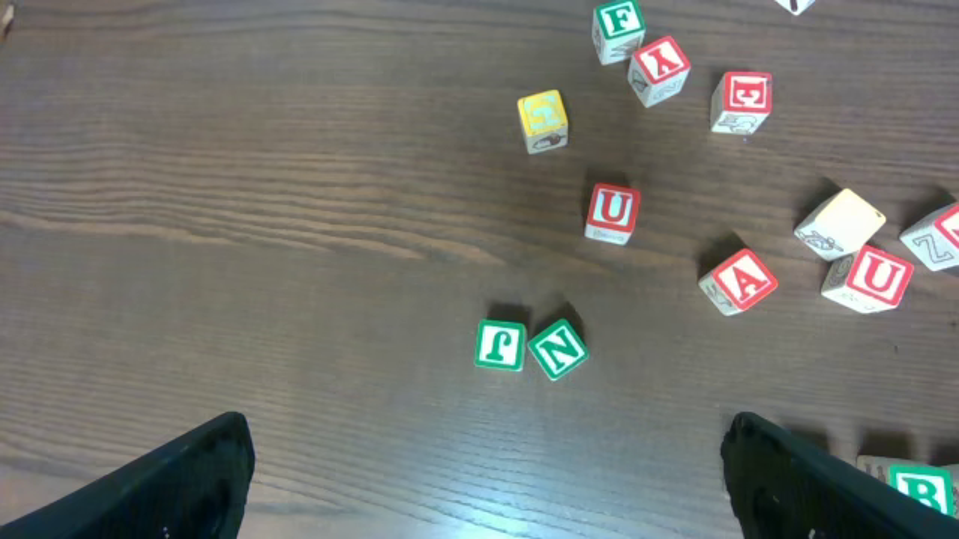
Along the image's vertical axis, the green-framed cube seen at (923,481) is displaced from the green-edged block seen at (558,346) in this direction: down.
For the green-framed cube seen at (923,481) to get to the green-edged block seen at (558,346), it must be dragged across the image to the left.
